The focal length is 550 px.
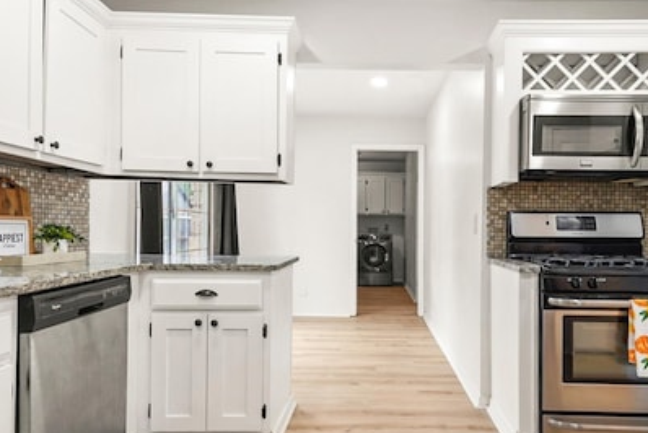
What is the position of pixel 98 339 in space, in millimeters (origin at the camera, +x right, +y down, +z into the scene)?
(-846, 468, 2163)

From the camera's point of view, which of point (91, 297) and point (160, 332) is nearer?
point (91, 297)

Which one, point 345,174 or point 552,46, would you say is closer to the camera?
point 552,46

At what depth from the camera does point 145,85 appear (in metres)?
2.97

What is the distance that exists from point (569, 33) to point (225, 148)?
1.87 m

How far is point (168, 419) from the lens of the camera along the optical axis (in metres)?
2.54

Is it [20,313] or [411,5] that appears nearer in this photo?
[20,313]

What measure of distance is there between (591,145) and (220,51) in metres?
1.96

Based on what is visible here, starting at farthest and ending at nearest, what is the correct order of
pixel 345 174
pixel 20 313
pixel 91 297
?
pixel 345 174 → pixel 91 297 → pixel 20 313

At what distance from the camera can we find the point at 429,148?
6.37m

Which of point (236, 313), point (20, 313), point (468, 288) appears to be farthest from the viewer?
point (468, 288)

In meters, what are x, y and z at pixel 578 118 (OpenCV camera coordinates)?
(1.29, -0.50, 2.72)

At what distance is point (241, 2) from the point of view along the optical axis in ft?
11.1

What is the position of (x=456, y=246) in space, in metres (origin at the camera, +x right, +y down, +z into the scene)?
(1.05, 0.24, 4.28)

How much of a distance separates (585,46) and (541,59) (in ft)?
0.73

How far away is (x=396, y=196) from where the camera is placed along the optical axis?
379 inches

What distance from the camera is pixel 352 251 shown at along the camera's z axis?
21.0 feet

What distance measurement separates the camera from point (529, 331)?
2.48 metres

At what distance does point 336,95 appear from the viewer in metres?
5.56

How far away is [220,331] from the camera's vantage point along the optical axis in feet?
8.32

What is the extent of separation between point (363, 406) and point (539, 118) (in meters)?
1.88

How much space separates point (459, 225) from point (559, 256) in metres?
1.27

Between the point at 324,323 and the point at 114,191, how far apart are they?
9.68 ft
